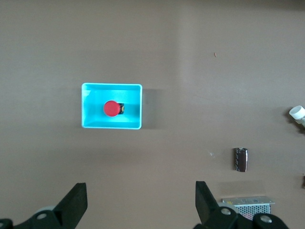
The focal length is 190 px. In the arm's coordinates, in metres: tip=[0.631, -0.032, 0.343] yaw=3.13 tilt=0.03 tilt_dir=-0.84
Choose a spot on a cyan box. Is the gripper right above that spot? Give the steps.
Cyan box: pixel (111, 85)
Spot straight below the gripper: (153, 130)
Error right in the picture ≈ -0.099 m
Error up in the picture ≈ 0.120 m
Picture right, in the arm's axes = (cos(yaw), sin(yaw)) = (cos(3.13), sin(3.13)) = (-1.000, 0.012)
Picture up, in the arm's axes = (-sin(yaw), cos(yaw)) = (-0.012, -1.000)
Move = error right × picture right + error up × picture up = -0.099 × (-1.000, 0.012) + 0.120 × (-0.012, -1.000) = (0.098, -0.121) m
Target = tip + move = (0.631, -0.032) + (0.098, -0.121) = (0.729, -0.153) m
Distance to move = √(0.098² + (-0.121)²) = 0.156 m
Lined up (within 0.02 m)? 0.156 ≥ 0.02, so no
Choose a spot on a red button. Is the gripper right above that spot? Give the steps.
Red button: pixel (111, 108)
Spot straight below the gripper: (153, 130)
Error right in the picture ≈ -0.094 m
Error up in the picture ≈ 0.063 m
Picture right, in the arm's axes = (cos(yaw), sin(yaw)) = (cos(3.13), sin(3.13)) = (-1.000, 0.012)
Picture up, in the arm's axes = (-sin(yaw), cos(yaw)) = (-0.012, -1.000)
Move = error right × picture right + error up × picture up = -0.094 × (-1.000, 0.012) + 0.063 × (-0.012, -1.000) = (0.093, -0.064) m
Target = tip + move = (0.631, -0.032) + (0.093, -0.064) = (0.724, -0.096) m
Distance to move = √(0.093² + (-0.064)²) = 0.113 m
Lined up (within 0.02 m)? 0.113 ≥ 0.02, so no
